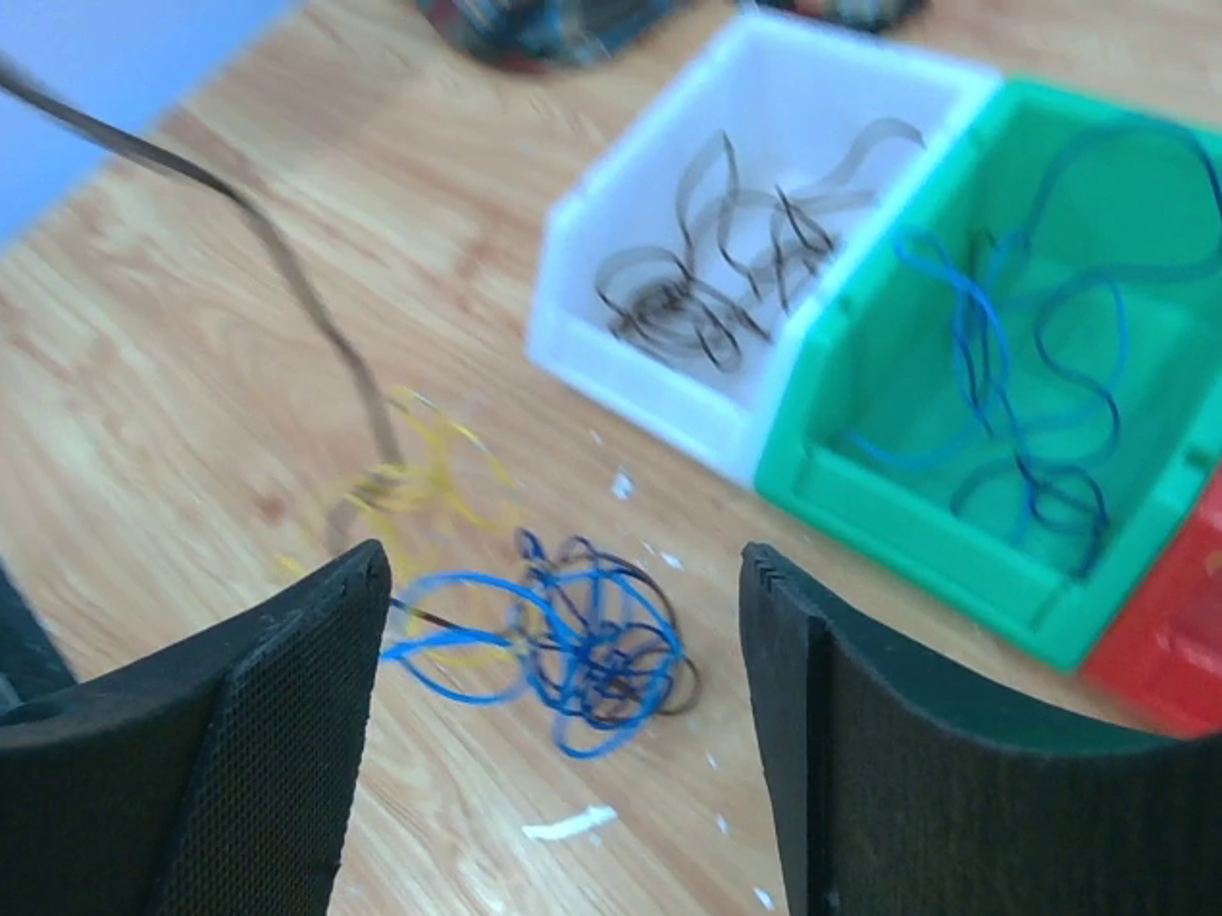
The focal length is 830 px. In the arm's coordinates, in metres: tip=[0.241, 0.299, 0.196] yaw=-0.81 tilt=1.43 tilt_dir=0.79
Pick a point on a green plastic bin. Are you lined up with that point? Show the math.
Green plastic bin: pixel (1130, 206)
Where the gripper would land if it went straight down: (698, 768)
Gap right in the image ≈ 0.184 m
Gap up in the image ≈ 0.183 m
Image right, in the arm's axes = (cos(yaw), sin(yaw)) = (cos(-0.81), sin(-0.81)) = (0.689, -0.724)
Image up, in the arm's axes = (-sin(yaw), cos(yaw)) = (0.724, 0.689)
Move = gap right · image right + gap up · image up = 0.184 · (0.689, -0.724) + 0.183 · (0.724, 0.689) = (0.259, -0.007) m
New position = tip + move = (0.241, 0.299) + (0.259, -0.007) = (0.500, 0.292) m
Length of the move = √(0.259² + (-0.007)²) = 0.259 m
Lined up (within 0.02 m)? 0.259 ≥ 0.02, so no
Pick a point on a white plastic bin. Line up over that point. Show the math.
White plastic bin: pixel (789, 85)
Where the gripper would land if it went straight down: (698, 768)
Gap right in the image ≈ 0.069 m
Gap up in the image ≈ 0.281 m
Image right, in the arm's axes = (cos(yaw), sin(yaw)) = (cos(-0.81), sin(-0.81)) = (0.689, -0.724)
Image up, in the arm's axes = (-sin(yaw), cos(yaw)) = (0.724, 0.689)
Move = gap right · image right + gap up · image up = 0.069 · (0.689, -0.724) + 0.281 · (0.724, 0.689) = (0.251, 0.144) m
New position = tip + move = (0.241, 0.299) + (0.251, 0.144) = (0.492, 0.443) m
Length of the move = √(0.251² + 0.144²) = 0.289 m
Already lined up (within 0.02 m)? 0.289 ≥ 0.02, so no
